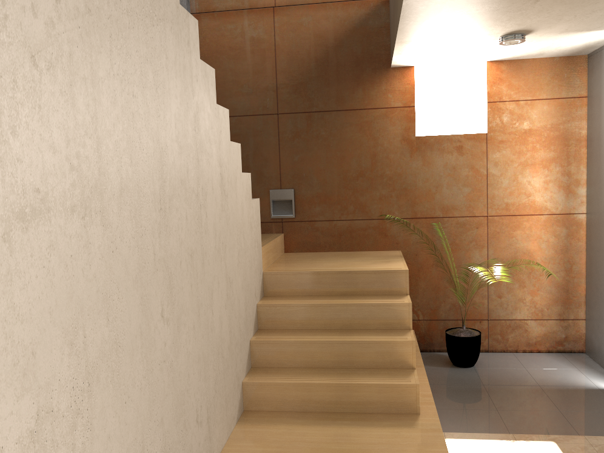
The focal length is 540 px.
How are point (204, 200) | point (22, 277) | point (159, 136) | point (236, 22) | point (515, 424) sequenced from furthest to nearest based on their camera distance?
point (236, 22), point (515, 424), point (204, 200), point (159, 136), point (22, 277)

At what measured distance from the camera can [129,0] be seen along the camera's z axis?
184 cm

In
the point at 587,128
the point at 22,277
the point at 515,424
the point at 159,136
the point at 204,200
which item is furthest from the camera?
the point at 587,128

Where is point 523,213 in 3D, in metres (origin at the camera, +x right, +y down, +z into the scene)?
(1.90, -0.11, 4.63)

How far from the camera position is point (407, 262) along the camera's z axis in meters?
4.79

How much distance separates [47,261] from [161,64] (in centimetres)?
106

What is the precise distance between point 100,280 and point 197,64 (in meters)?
1.34

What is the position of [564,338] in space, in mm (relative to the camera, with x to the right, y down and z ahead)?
(2283, 969, 4681)

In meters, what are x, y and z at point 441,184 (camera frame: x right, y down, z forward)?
(1.22, -0.36, 4.69)

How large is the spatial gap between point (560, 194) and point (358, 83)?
197 cm

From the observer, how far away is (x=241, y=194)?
132 inches

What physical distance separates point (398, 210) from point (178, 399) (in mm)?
3024

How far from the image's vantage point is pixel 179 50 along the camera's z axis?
2.31m

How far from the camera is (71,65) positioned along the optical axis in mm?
1464

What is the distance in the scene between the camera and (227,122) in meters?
3.07

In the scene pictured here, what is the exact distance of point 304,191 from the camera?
485 centimetres

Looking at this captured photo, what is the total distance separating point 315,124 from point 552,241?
2.29 meters

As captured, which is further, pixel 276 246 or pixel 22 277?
pixel 276 246

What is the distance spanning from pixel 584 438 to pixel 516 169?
7.44 feet

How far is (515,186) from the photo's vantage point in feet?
15.2

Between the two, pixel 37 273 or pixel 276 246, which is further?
pixel 276 246

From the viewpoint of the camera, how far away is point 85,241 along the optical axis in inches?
59.5

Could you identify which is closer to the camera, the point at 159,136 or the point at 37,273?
the point at 37,273
